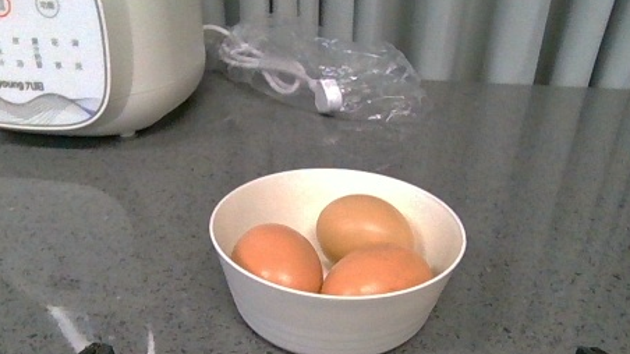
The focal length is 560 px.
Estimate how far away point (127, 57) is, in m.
0.41
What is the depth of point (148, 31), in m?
0.42
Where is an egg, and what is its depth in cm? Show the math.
Pixel: (273, 251)
Edge pixels: (241, 235), (322, 276)
Size in the image = √((322 - 241)² + (276 - 235)²) = 91 px
True size ≈ 4.4 cm
Depth = focal length × true size / size in the image = 560 × 4.4 / 91 = 27.1 cm
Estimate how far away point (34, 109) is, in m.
0.42
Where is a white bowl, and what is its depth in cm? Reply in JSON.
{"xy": [310, 324], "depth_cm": 22.7}
